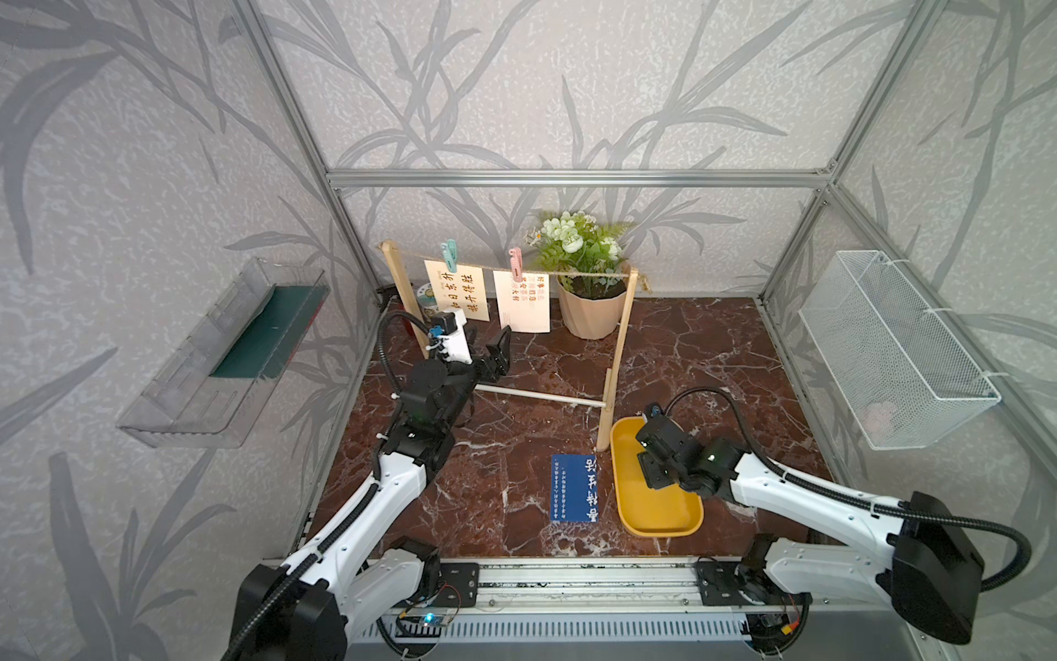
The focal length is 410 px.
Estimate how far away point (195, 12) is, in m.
0.64
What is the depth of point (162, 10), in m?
0.58
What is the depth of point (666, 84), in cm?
82.9
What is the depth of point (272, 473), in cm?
81.7
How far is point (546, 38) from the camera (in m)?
0.76
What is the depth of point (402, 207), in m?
1.04
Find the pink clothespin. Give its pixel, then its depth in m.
(517, 260), 0.636 m
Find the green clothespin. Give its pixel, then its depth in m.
(450, 252), 0.649 m
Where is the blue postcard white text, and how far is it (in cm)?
(574, 478), 87.9 cm
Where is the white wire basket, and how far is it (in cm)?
(918, 383), 61.6 cm
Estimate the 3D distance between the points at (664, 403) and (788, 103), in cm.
71.1
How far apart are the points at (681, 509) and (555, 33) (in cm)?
96.7
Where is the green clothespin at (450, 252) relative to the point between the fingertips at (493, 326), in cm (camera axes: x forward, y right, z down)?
-9.9, -5.4, -11.7
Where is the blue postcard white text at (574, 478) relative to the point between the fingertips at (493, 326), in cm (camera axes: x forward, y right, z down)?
13.1, 15.5, 32.8
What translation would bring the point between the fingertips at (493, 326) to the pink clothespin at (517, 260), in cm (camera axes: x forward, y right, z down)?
-11.2, 5.4, -10.2
